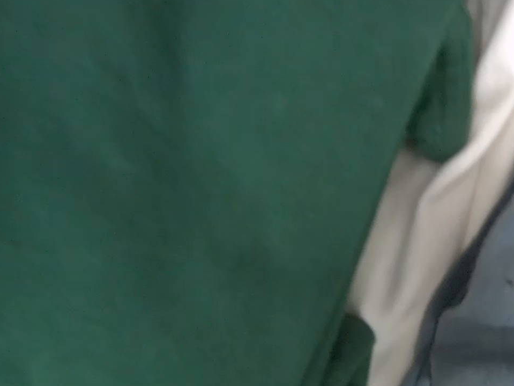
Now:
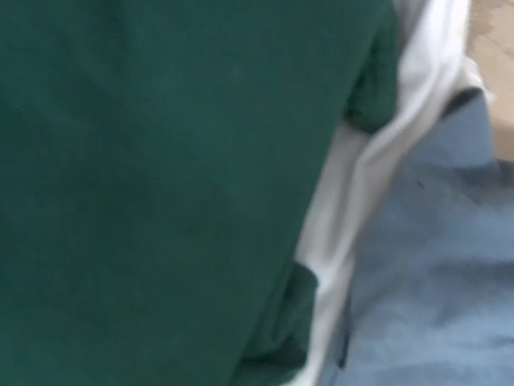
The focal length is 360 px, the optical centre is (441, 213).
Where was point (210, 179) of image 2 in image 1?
[251, 225]
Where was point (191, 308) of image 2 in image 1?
[224, 375]
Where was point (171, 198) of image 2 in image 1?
[210, 246]
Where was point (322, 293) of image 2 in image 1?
[380, 350]
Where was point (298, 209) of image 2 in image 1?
[345, 262]
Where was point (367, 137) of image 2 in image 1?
[435, 168]
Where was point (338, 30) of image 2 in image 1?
[398, 42]
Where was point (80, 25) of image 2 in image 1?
[135, 60]
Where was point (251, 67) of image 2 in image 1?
[298, 94]
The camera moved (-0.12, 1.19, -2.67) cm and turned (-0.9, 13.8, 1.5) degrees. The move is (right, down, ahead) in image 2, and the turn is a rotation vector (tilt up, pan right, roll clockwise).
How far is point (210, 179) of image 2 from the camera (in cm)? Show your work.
In image 1: (251, 225)
Lens distortion: small
Without the rotation = (251, 225) rotated by (0.9, -13.8, -1.5) degrees = (122, 228)
Shift in x = 122 - 210 = -88 px
Pixels from centre = 122 - 441 = -319 px
Depth = (focal length * move right - pixels from centre * move ahead) / shift = (360 * (-0.12) - (-319) * (-2.67)) / (-88) = (-43.2 - 851.73) / (-88) = -894.93 / (-88) = 10.2 cm
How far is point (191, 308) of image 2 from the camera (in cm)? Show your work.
In image 1: (224, 375)
Lens distortion: small, but non-square pixels can throw off triangulation
Depth ~ 9.8 cm
